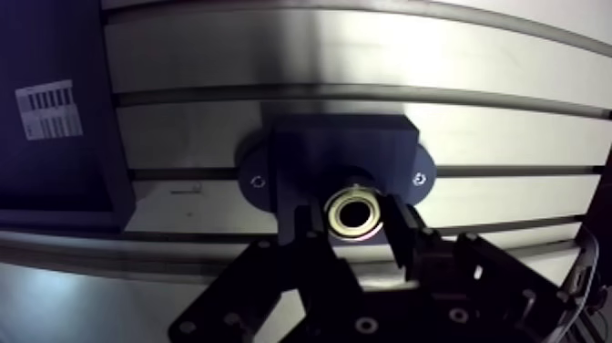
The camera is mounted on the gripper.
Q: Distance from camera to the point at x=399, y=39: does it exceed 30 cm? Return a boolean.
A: False
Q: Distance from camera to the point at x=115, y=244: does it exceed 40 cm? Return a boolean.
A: False
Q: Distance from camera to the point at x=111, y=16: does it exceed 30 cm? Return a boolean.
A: False
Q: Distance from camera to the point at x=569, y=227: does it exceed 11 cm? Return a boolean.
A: True
